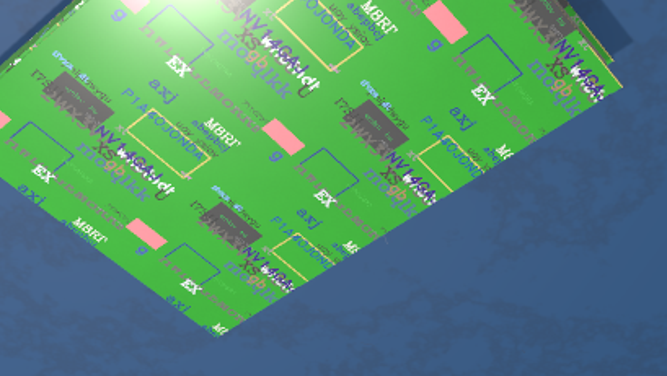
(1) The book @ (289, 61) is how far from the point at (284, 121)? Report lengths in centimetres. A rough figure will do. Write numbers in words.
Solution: two centimetres
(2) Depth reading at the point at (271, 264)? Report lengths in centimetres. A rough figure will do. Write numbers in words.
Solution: thirty-one centimetres
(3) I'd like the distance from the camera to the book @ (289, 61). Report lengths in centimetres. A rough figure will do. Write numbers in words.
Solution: twenty-six centimetres
